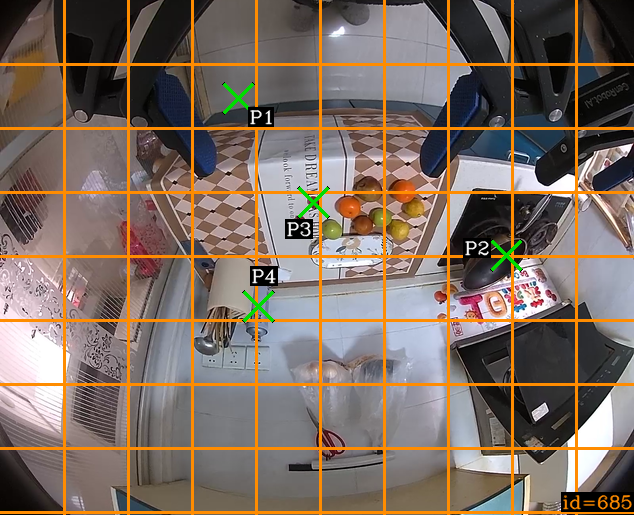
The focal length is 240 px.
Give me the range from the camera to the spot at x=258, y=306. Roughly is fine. 839mm
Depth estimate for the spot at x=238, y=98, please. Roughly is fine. 1048mm
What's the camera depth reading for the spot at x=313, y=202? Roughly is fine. 649mm
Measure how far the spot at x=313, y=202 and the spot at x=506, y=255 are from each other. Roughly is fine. 798mm
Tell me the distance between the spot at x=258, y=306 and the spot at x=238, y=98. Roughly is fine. 1024mm
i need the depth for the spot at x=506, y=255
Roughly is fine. 773mm
